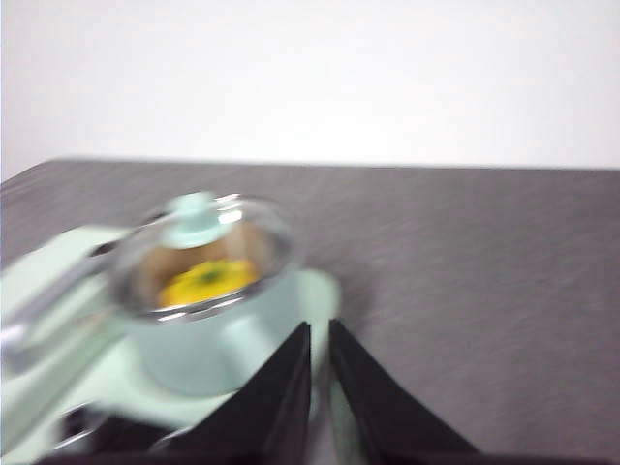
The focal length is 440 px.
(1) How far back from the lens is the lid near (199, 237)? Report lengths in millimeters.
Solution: 330 millimeters
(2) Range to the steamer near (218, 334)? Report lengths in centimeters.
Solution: 30.6 centimeters
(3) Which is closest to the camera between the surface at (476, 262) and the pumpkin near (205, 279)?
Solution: the pumpkin near (205, 279)
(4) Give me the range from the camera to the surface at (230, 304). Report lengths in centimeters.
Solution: 30.0 centimeters
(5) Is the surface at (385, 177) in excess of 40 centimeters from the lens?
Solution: yes
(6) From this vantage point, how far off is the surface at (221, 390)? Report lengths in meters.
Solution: 0.336 meters
